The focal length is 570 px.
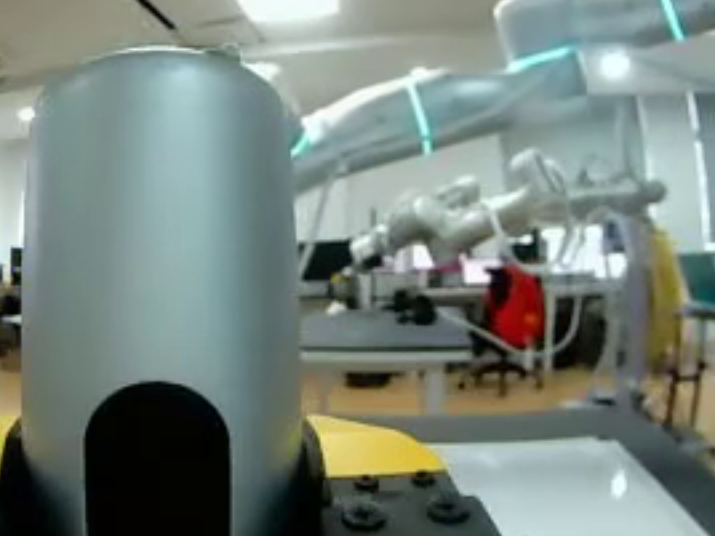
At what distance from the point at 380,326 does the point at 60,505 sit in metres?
2.03

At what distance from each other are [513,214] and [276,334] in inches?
61.17

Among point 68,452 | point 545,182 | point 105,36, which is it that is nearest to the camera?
point 68,452

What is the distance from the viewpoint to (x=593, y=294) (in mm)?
4276

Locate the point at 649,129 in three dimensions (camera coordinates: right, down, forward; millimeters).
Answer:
(2958, -1157, 4912)

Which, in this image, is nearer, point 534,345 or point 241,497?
point 241,497

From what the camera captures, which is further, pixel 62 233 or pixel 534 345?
pixel 534 345

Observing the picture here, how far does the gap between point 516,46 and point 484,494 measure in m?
0.51

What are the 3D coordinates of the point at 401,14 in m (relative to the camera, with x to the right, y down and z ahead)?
(0.380, -1.687, 3.608)

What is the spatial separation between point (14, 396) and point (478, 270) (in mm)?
3773

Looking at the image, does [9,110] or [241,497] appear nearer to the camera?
[241,497]

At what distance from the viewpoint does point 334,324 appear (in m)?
2.15

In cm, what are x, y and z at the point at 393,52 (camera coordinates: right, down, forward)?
(33.6, -160.5, 410.0)

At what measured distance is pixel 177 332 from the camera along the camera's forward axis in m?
0.08

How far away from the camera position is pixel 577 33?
2.061 ft

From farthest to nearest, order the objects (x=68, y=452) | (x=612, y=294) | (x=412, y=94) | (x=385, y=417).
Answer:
(x=612, y=294), (x=385, y=417), (x=412, y=94), (x=68, y=452)

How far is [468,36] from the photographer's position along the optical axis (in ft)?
12.83

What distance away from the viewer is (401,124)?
67.6 centimetres

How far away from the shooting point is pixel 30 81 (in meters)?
3.92

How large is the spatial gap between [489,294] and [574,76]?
3.62m

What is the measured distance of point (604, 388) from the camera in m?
2.15

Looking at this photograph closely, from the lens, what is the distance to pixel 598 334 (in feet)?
14.68

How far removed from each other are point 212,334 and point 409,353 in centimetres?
155.5
